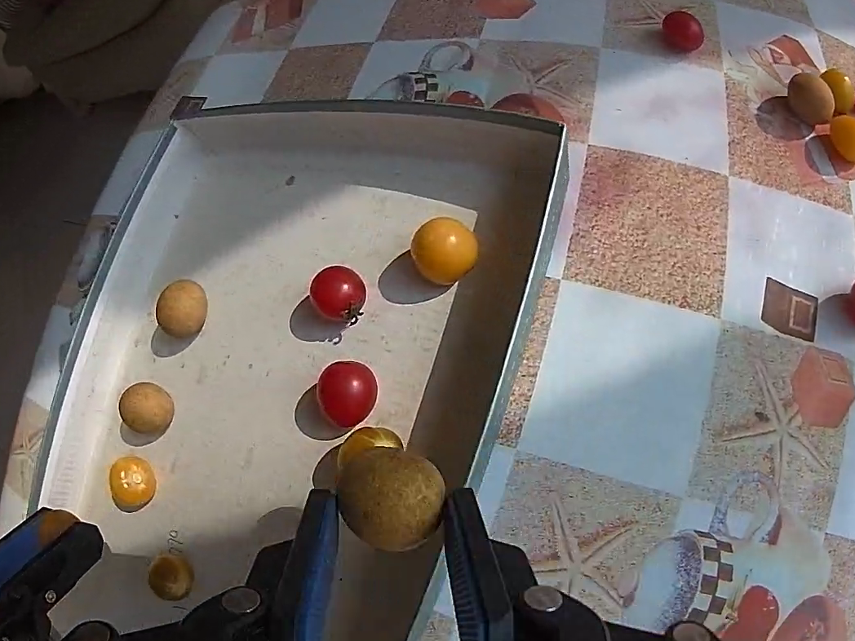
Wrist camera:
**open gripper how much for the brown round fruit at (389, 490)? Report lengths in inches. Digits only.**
1.0

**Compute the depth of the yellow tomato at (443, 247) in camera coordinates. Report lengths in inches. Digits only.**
6.9

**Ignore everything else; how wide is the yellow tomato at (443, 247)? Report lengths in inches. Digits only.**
0.9

